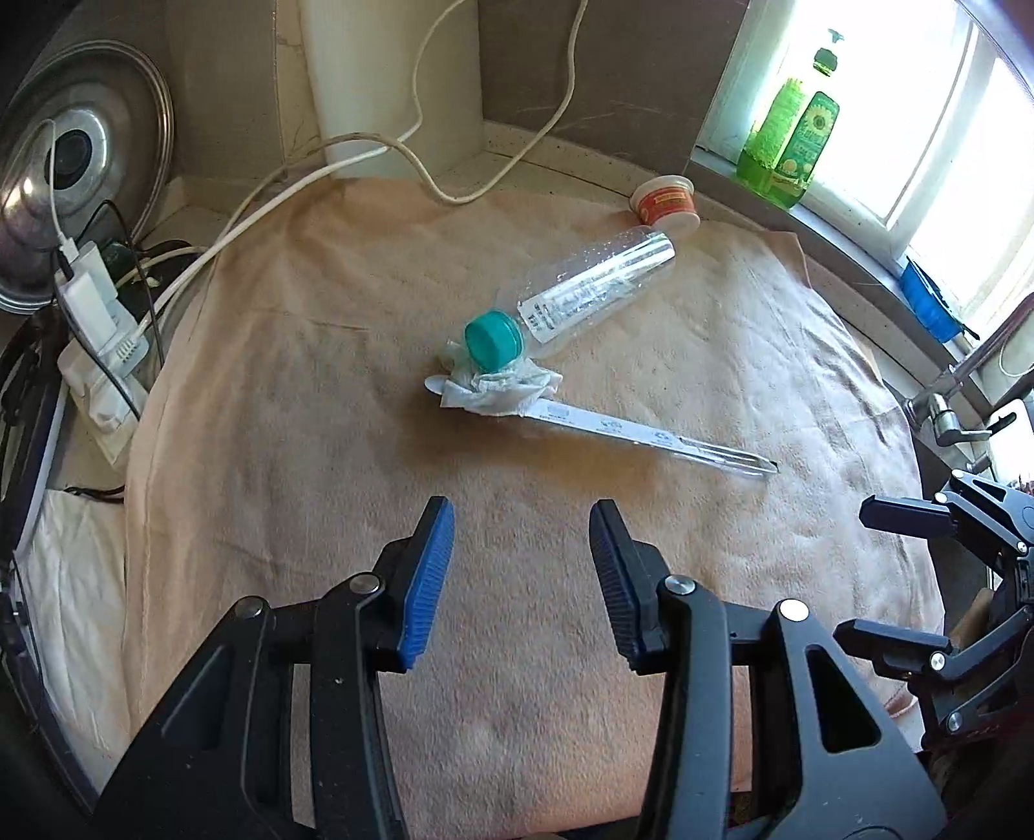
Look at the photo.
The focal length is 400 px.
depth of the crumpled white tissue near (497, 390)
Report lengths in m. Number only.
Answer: 0.194
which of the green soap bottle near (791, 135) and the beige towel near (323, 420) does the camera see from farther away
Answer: green soap bottle
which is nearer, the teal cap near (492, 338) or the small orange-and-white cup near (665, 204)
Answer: teal cap
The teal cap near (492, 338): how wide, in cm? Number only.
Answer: 3.3
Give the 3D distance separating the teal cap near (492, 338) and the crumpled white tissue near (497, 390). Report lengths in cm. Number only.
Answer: 3.6
